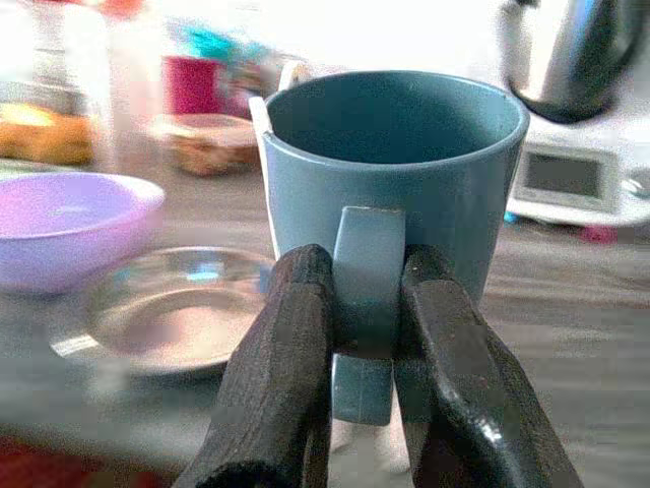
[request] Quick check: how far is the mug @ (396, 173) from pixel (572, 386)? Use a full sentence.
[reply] The segment joining the mug @ (396, 173) and pixel (572, 386) has a length of 9.7 inches.
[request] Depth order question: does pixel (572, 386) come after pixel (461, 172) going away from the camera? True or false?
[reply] True.
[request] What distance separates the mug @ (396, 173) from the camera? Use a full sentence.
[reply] The mug @ (396, 173) has a depth from the camera of 3.4 inches.
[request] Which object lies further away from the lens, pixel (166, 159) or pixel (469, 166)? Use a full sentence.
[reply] Looking at pixel (166, 159) and pixel (469, 166), the one further back is pixel (166, 159).
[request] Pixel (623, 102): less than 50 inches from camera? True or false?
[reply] True.
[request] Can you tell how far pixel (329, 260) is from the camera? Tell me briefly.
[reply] The camera depth at pixel (329, 260) is 3.5 inches.
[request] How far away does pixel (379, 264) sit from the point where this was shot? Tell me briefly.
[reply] The depth of pixel (379, 264) is 3.3 inches.
